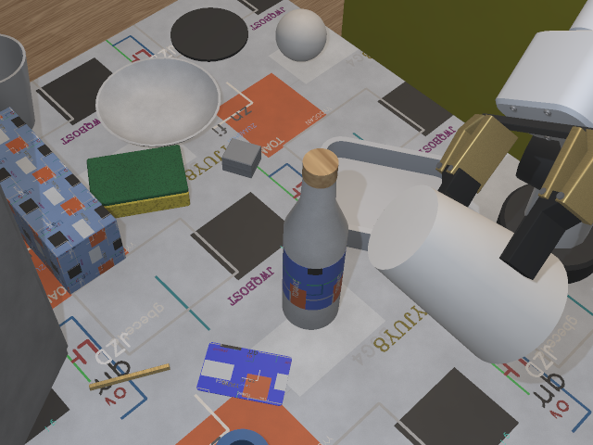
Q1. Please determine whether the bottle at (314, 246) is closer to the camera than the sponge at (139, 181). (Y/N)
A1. Y

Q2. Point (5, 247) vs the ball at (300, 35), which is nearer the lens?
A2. point (5, 247)

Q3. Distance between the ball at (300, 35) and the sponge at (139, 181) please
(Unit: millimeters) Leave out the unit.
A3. 285

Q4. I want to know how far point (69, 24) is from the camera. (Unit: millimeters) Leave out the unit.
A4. 2312

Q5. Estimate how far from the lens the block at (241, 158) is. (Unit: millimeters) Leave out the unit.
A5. 961

